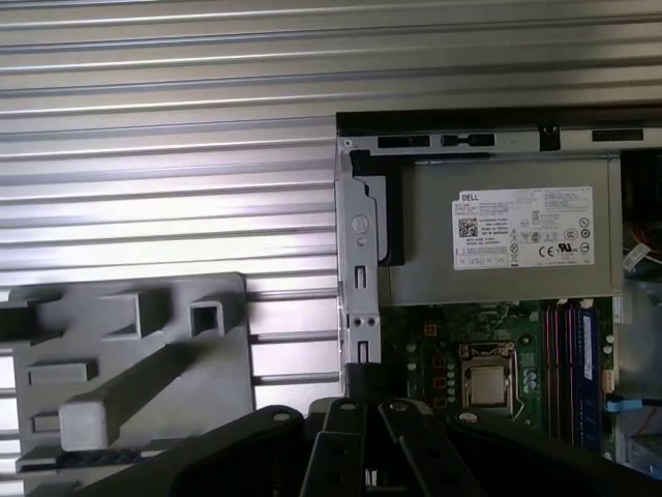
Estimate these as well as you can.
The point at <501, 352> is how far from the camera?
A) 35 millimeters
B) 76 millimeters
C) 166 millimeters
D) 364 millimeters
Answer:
D)
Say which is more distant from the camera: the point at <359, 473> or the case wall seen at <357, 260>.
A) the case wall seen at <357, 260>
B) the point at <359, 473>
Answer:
A)
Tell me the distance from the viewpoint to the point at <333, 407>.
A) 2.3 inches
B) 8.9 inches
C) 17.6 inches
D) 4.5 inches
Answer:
D)
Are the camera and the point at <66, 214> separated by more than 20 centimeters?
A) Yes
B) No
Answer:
A)
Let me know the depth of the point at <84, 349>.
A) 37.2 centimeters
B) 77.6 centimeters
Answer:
A)
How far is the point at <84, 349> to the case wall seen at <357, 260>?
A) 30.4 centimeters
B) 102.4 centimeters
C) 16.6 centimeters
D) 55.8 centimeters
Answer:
A)
